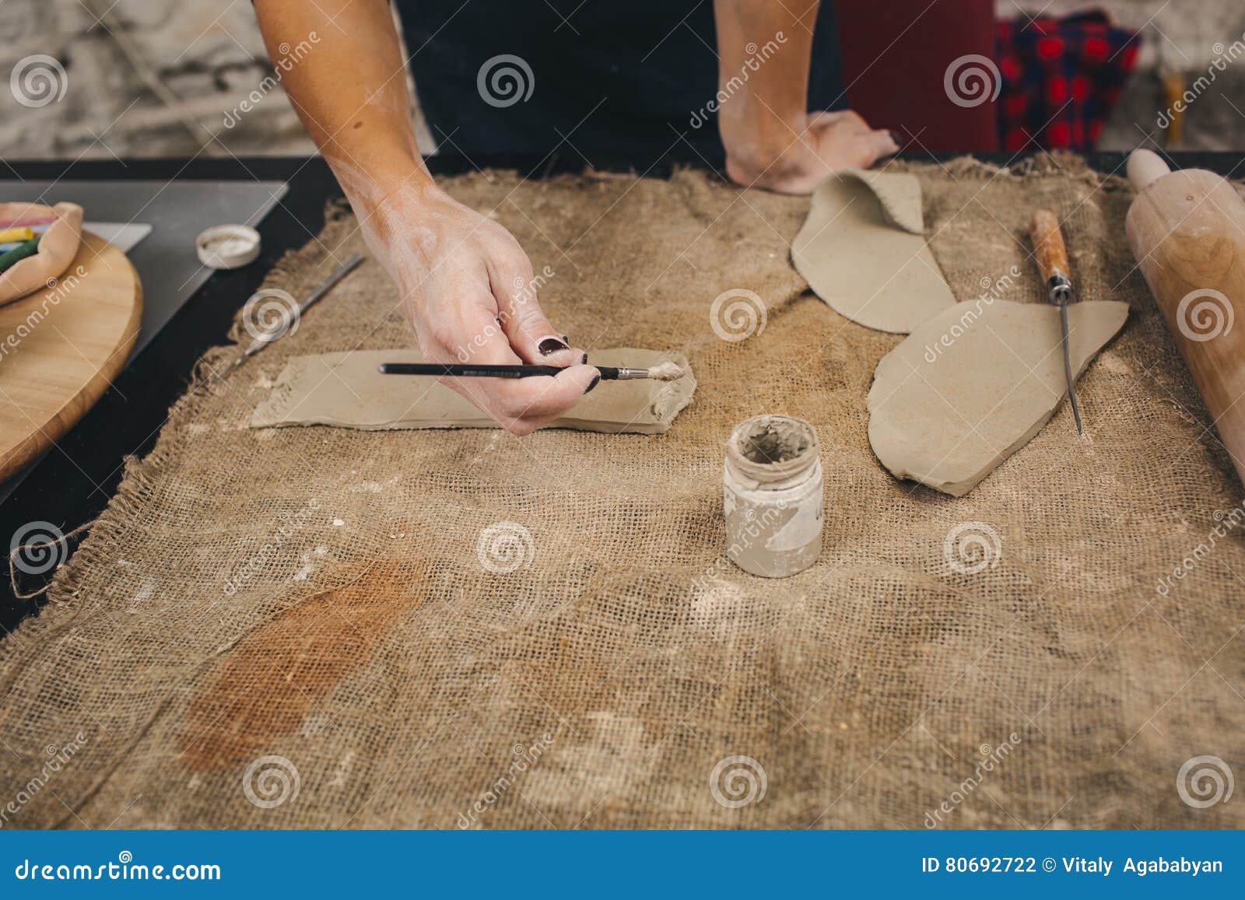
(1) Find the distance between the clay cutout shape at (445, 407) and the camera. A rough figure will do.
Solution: approximately 781 mm
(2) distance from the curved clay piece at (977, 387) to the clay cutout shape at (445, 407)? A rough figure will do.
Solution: approximately 327 mm
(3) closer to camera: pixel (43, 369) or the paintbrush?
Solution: the paintbrush
